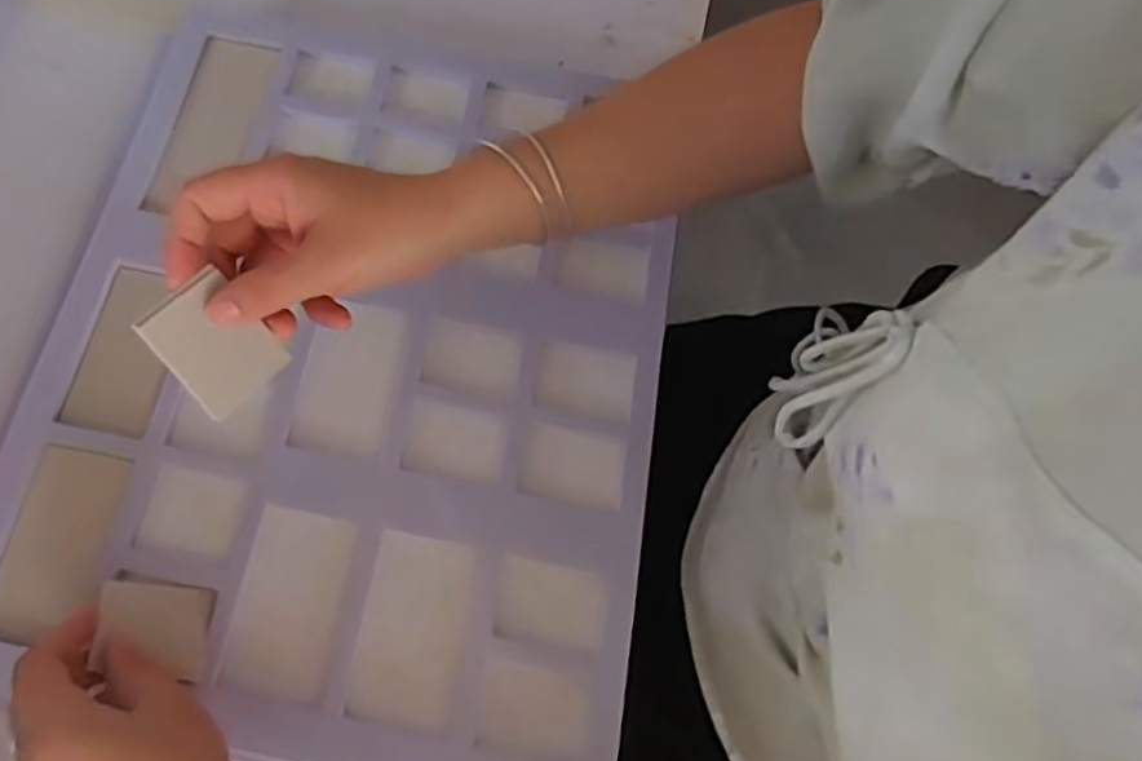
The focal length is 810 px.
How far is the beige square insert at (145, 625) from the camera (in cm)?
40.7
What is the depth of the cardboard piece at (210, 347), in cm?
35.8
